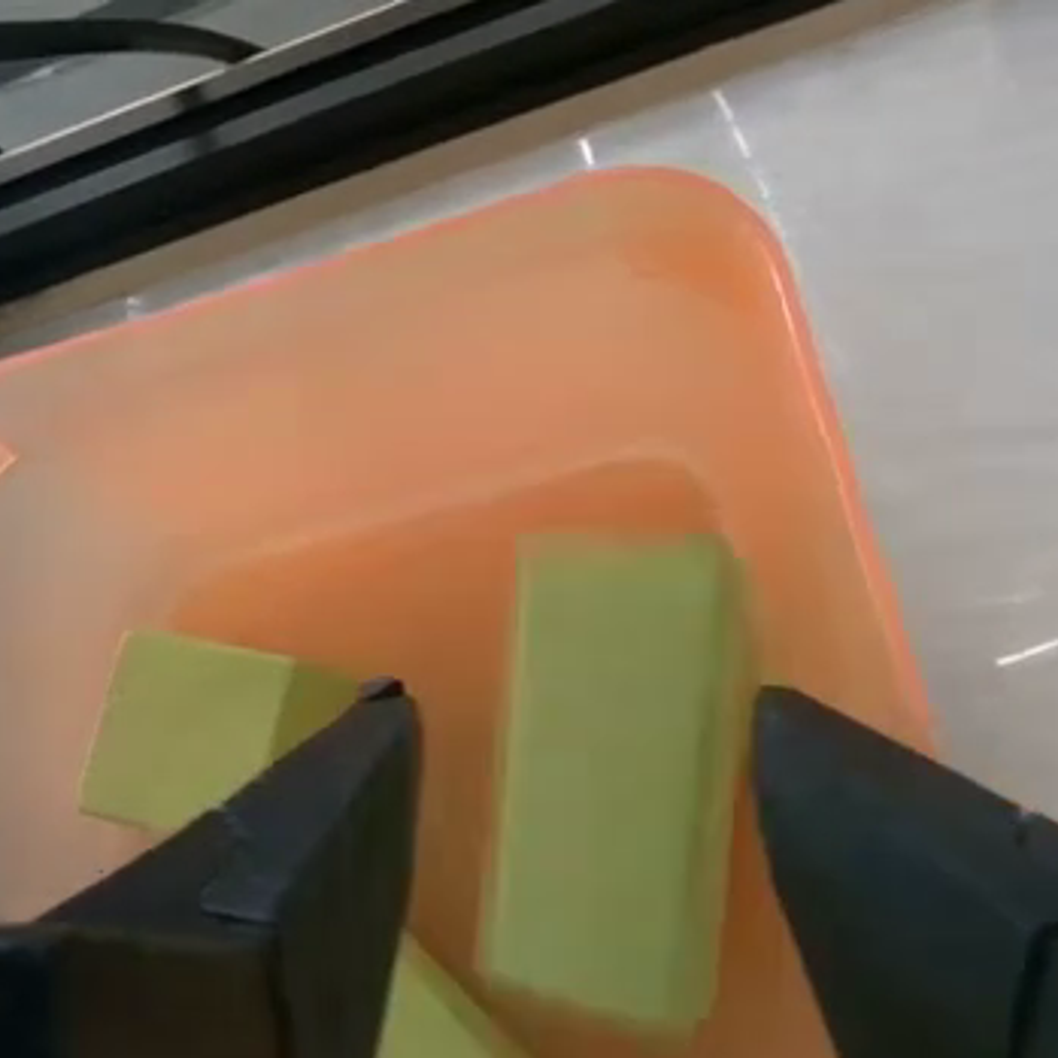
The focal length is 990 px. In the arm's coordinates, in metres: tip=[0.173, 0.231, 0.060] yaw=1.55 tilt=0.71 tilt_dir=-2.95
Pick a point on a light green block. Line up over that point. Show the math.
Light green block: at (610, 771)
Going straight down, the gripper lands at: (600, 742)
Error right in the image ≈ 0.001 m
Error up in the image ≈ -0.004 m
Image right, in the arm's axes = (cos(yaw), sin(yaw)) = (cos(1.55), sin(1.55)) = (0.021, 1.000)
Image up, in the arm's axes = (-sin(yaw), cos(yaw)) = (-1.000, 0.021)
Move = error right × image right + error up × image up = 0.001 × (0.021, 1.000) + (-0.004) × (-1.000, 0.021) = (0.004, 0.001) m
New position = tip + move = (0.173, 0.231) + (0.004, 0.001) = (0.177, 0.232) m
Distance to move = √(0.004² + 0.001²) = 0.004 m
Lined up to begin with (within 0.02 m)? 0.004 < 0.02, so yes
